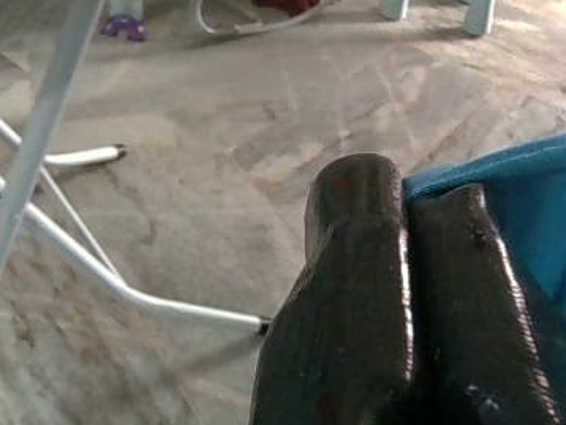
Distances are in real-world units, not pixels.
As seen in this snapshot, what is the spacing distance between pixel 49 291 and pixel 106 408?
220mm

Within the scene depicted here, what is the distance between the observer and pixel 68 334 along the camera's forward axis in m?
0.967

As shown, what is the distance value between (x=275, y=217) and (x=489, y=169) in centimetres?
108.7

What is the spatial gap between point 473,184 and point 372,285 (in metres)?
0.023

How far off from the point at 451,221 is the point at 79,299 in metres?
0.995

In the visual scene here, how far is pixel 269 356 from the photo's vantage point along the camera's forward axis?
7.1 cm

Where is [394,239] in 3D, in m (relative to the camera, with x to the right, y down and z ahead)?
(0.013, 0.003, 0.074)

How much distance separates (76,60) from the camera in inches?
23.19

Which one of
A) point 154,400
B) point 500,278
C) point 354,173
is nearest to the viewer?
point 500,278

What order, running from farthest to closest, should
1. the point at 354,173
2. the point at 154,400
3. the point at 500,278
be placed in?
the point at 154,400, the point at 354,173, the point at 500,278

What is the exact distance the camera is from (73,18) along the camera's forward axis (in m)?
0.563

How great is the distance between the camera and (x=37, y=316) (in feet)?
3.226

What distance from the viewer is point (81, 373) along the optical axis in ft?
3.034

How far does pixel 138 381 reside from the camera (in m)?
0.922

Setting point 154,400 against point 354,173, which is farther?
point 154,400

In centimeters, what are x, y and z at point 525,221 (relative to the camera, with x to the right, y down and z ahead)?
(3.5, 0.1, 9.1)

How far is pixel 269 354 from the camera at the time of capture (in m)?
0.071

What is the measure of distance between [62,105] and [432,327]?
595mm

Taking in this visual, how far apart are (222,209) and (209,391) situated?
0.361 m

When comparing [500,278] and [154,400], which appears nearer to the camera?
[500,278]

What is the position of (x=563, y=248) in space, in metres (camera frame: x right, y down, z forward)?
(0.043, 0.006, 0.095)

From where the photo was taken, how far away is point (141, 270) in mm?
1059

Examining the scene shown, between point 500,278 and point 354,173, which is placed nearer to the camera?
point 500,278
